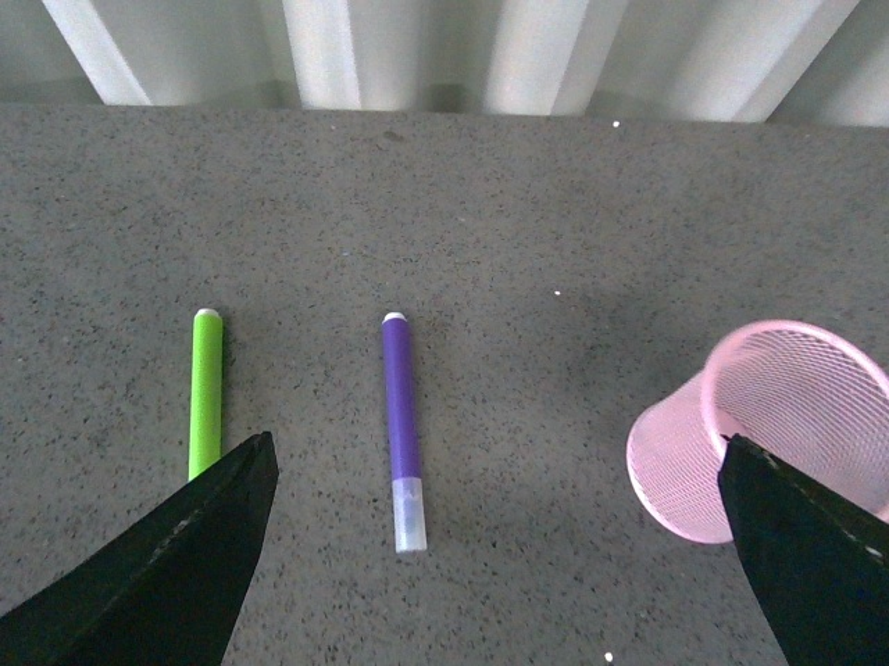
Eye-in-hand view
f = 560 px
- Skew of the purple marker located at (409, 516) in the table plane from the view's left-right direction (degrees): 84
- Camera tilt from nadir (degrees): 28
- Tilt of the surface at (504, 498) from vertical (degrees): 90
